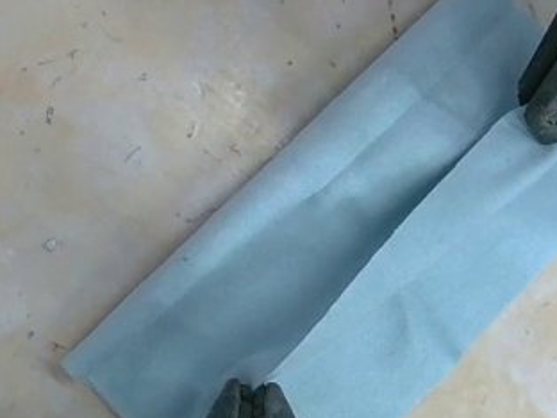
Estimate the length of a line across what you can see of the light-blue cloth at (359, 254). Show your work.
Actual span ≈ 6.8 cm
Edges: (271, 162), (459, 358)
Span in the image = sqrt((459 - 271)^2 + (358 - 162)^2) = 272 px
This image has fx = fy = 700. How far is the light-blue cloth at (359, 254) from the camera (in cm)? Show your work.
Distance = focal length * actual span / span in the image = 700 * 6.8 / 272 = 17.5 cm
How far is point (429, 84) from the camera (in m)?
0.169
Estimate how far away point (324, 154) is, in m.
0.164
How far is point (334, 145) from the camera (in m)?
0.165
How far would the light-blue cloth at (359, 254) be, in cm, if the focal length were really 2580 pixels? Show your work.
Distance = focal length * actual span / span in the image = 2580 * 6.8 / 272 = 64.5 cm
